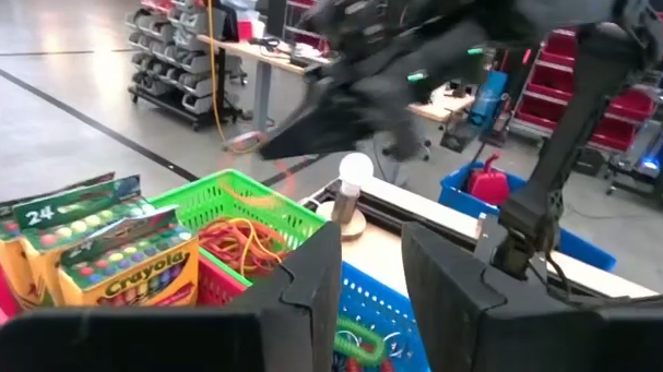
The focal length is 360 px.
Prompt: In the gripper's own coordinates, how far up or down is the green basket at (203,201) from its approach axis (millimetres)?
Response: Down: 97 millimetres

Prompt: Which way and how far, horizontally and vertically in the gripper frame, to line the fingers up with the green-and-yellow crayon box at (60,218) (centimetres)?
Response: Left: 19 centimetres, down: 4 centimetres

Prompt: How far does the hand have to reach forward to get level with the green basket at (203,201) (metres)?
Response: Approx. 0.25 metres

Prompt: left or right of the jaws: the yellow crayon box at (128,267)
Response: Left

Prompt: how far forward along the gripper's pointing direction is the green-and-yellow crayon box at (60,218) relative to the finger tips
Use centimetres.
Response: Approx. 10 centimetres

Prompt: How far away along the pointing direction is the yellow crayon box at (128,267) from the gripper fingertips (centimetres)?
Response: Approx. 8 centimetres

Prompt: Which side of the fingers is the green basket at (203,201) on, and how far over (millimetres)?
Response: Left: 160 millimetres

